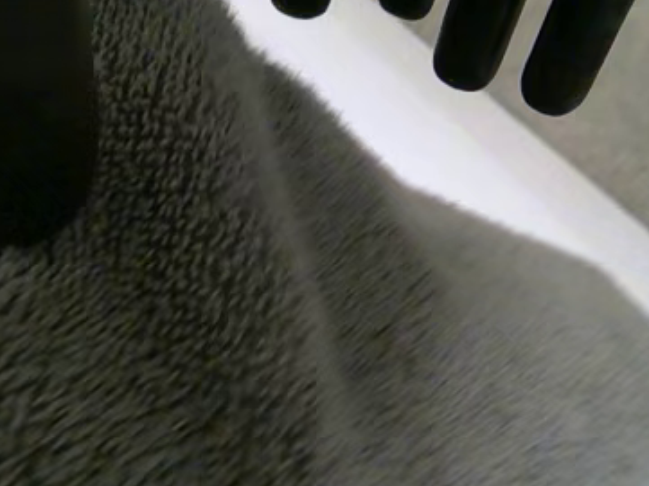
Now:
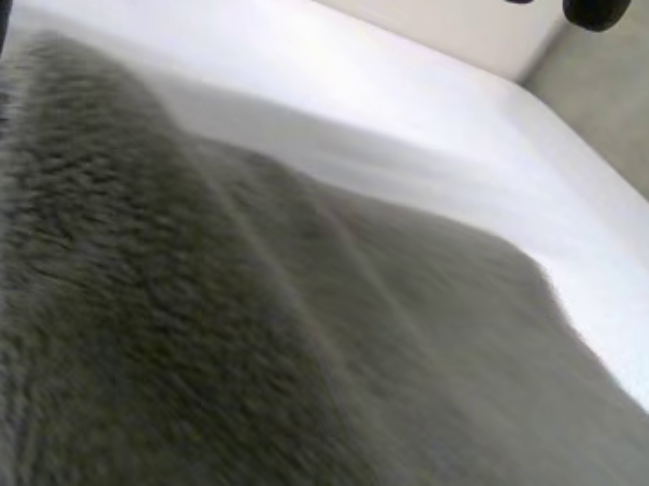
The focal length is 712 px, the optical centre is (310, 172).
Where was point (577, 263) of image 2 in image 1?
[323, 66]
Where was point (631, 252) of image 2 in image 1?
[381, 61]
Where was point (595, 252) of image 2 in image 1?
[343, 59]
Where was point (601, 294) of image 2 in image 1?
[344, 90]
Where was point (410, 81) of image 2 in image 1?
out of view
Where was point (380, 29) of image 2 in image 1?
out of view
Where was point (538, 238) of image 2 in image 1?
[282, 45]
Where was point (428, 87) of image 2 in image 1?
out of view
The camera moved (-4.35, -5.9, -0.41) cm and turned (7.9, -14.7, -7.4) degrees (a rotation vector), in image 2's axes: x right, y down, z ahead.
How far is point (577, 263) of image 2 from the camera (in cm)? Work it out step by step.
Same point in image 1: (323, 66)
Lens distortion: small
With the camera's turn undone = (323, 66) rotated by (-7.9, 14.7, 7.4) degrees = (517, 178)
Shift in y = 178 - 263 = -85 px
Pixels from centre = 178 - 172 = 6 px
Depth = (focal length · move down - pixels from centre · move ahead) / shift = (712 · (-5.9) - 6 · (-0.41)) / (-85) = (-4200.8 - (-2.46)) / (-85) = -4198.34 / (-85) = 49.4 cm
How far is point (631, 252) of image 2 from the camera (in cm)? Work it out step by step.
Same point in image 1: (381, 61)
Lens distortion: small
With the camera's turn undone = (381, 61) rotated by (-7.9, 14.7, 7.4) degrees = (581, 179)
Shift in y = 179 - 252 = -73 px
Pixels from centre = 179 - 172 = 7 px
Depth = (focal length · move down - pixels from centre · move ahead) / shift = (712 · (-5.9) - 7 · (-0.41)) / (-73) = (-4200.8 - (-2.87)) / (-73) = -4197.93 / (-73) = 57.5 cm
